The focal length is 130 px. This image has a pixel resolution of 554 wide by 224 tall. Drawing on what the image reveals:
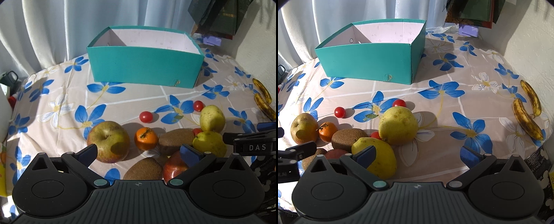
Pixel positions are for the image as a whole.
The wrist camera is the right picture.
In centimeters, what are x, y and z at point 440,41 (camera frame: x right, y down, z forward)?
(9.4, -30.9, 45.8)

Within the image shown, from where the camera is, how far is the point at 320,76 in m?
0.332

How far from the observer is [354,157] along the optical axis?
0.089 metres

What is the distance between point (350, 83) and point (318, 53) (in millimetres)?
143

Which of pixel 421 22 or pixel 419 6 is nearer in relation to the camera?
pixel 421 22

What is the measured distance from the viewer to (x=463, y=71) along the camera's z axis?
0.349 metres

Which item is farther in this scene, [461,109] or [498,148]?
[461,109]

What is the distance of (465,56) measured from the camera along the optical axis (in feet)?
1.313

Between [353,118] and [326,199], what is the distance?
0.239m

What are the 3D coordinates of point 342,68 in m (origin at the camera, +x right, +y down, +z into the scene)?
(-0.207, -0.130, 0.291)

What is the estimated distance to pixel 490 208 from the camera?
3.6 centimetres

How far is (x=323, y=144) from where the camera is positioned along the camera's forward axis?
0.689ft

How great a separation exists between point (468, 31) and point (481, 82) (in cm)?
21.4

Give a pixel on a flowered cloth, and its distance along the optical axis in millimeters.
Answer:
[450,103], 279 millimeters

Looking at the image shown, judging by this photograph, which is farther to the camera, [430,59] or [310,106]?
[430,59]

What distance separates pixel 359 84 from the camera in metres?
0.306

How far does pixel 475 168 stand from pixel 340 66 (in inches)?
14.43

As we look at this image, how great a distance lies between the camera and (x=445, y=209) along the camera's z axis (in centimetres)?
4.0

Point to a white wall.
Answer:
(533,34)
